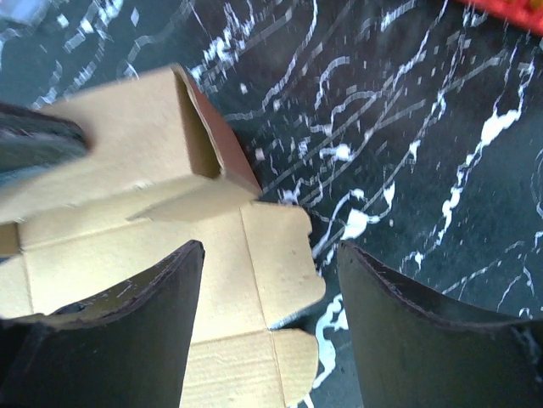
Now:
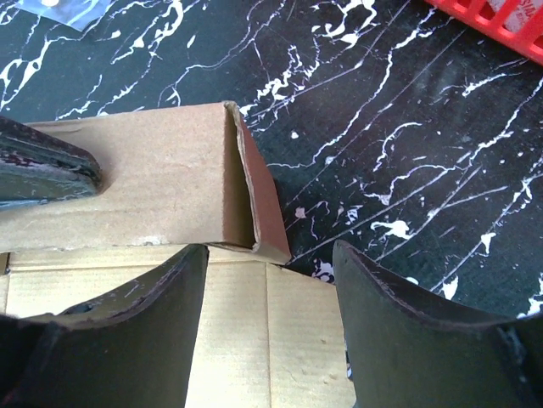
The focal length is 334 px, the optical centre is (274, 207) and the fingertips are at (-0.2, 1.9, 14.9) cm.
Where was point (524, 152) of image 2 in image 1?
[436, 70]
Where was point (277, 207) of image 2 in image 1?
[239, 150]
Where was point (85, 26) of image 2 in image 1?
[34, 20]
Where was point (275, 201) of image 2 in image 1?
[235, 146]
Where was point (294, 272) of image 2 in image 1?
[264, 204]
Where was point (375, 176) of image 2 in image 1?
[316, 111]
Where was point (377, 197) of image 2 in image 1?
[321, 129]
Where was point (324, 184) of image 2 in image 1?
[275, 124]
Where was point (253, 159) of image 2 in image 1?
[207, 110]
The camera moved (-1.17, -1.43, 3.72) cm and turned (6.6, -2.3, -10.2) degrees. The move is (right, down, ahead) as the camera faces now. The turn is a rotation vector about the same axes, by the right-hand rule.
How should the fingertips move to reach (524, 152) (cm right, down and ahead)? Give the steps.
In image 1: (436, 70)
Lens distortion: small
With the camera's turn undone = (436, 70) rotated by (-6.6, 2.3, 10.2) degrees = (465, 142)
Disparity in x = 465 − 524 = -59 px
Pixels from centre = 465 − 274 = 191 px
Depth = (focal length × move right − pixels from centre × move ahead) / disparity = (334 × (-1.17) − 191 × 3.72) / (-59) = (-390.78 − 710.52) / (-59) = -1101.3 / (-59) = 18.7 cm
Right of the camera ≈ 14.2 cm
Down from the camera ≈ -3.1 cm
From the fingertips = (right, down, depth) − fingertips = (14.2, -3.1, 18.7) − (-0.2, 1.9, 14.9) = (14.4, -5.0, 3.8) cm
Is that point where the fingertips would close? no
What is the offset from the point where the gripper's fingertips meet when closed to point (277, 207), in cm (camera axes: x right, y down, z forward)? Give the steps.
In image 1: (239, 150)
Lens distortion: small
With the camera's turn undone = (239, 150) rotated by (-6.6, 2.3, 10.2) degrees = (260, 185)
Disparity in y = 185 − 207 = -22 px
Pixels from centre = 185 − 207 = -22 px
Depth = (focal length × move down − pixels from centre × move ahead) / disparity = (334 × (-1.43) − (-22) × 3.72) / (-22) = (-477.62 − (-81.84)) / (-22) = -395.78 / (-22) = 18.0 cm
Right of the camera = (x − centre x) × depth / focal length = (277 − 274) × 18.0 / 334 = 0.2 cm
Down from the camera = (y − centre y) × depth / focal length = (207 − 207) × 18.0 / 334 = 0.0 cm
From the fingertips = (right, down, depth) − fingertips = (0.2, 0.0, 18.0) − (-0.2, 1.9, 14.9) = (0.4, -1.9, 3.1) cm
Is that point where the fingertips would close? no
